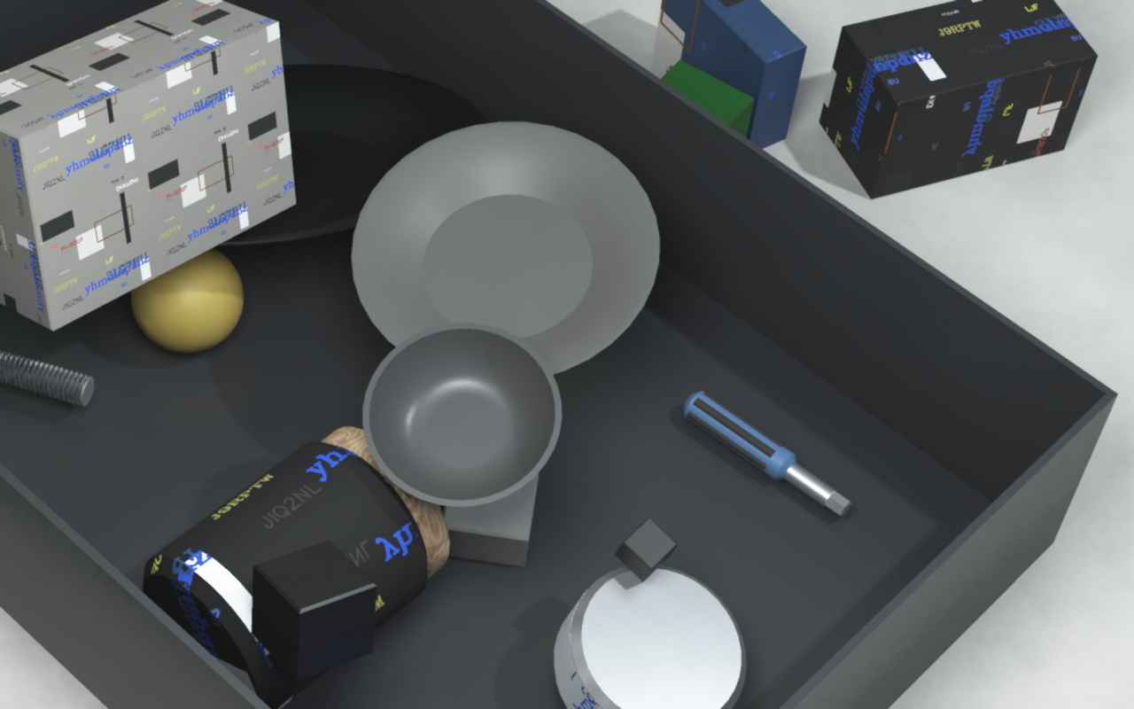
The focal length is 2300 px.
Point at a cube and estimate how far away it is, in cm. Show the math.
Location: (646, 549)
Edges: (628, 567), (663, 531)
Span in the image = √((663 - 628)² + (567 - 531)²) = 50 px
True span ≈ 2.3 cm
Distance = focal length · true span / span in the image = 2300 · 2.3 / 50 = 105.8 cm
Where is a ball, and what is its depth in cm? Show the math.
Location: (190, 304)
Edges: (144, 332), (241, 282)
Span in the image = √((241 - 144)² + (332 - 282)²) = 109 px
True span ≈ 5.4 cm
Distance = focal length · true span / span in the image = 2300 · 5.4 / 109 = 113.9 cm
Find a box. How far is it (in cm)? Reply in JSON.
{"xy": [737, 55], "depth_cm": 128.7}
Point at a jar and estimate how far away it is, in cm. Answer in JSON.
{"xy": [285, 523], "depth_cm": 101.5}
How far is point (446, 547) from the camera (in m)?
1.063
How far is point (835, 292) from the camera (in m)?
1.168
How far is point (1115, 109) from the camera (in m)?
1.377
